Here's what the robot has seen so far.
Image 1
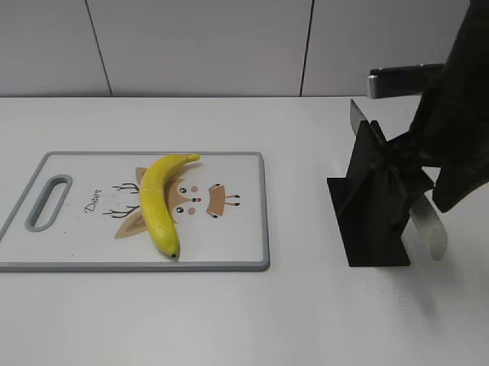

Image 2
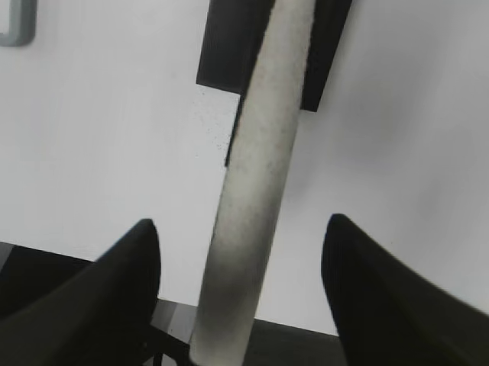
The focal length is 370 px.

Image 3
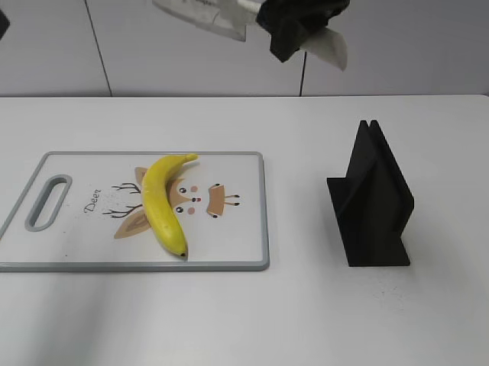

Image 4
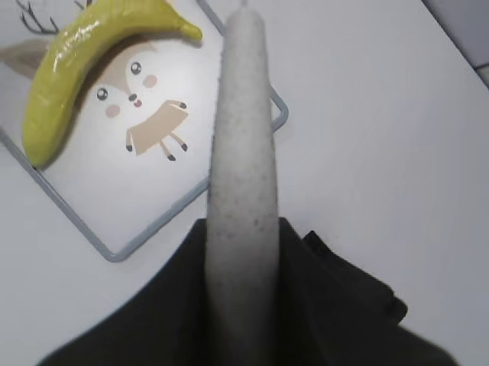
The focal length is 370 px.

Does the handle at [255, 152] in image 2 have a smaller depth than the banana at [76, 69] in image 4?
yep
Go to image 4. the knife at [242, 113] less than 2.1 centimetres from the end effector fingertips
nope
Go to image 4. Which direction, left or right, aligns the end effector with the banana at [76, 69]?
left
